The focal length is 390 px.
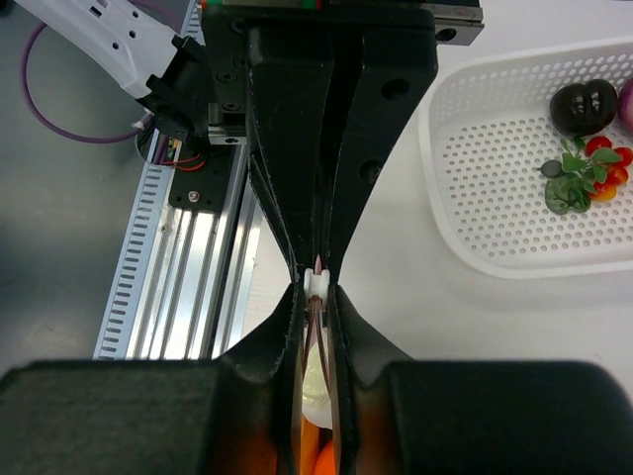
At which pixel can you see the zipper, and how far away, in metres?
(316, 327), 0.146 metres

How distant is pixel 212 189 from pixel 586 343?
466 mm

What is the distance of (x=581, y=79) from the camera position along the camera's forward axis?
1.454 feet

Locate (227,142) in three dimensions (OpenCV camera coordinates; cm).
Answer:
(-4.3, -4.6, 18.0)

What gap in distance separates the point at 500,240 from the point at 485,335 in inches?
4.34

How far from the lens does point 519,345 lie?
42.2 centimetres

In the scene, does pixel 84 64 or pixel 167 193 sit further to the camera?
pixel 84 64

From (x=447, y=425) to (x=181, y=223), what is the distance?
493mm

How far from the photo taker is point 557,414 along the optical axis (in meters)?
0.031

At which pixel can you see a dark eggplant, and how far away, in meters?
[584,104], 0.425 meters

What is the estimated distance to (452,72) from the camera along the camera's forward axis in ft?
1.347

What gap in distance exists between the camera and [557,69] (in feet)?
1.402

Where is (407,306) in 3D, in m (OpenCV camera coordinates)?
(0.100, 0.073, 0.441)

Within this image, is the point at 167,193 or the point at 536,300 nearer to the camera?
the point at 536,300

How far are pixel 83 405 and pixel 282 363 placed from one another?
48 millimetres

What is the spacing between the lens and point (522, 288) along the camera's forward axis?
0.436 meters

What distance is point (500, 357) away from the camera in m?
0.421

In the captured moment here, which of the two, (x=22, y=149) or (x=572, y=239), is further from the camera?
(x=22, y=149)

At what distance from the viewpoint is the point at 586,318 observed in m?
0.423
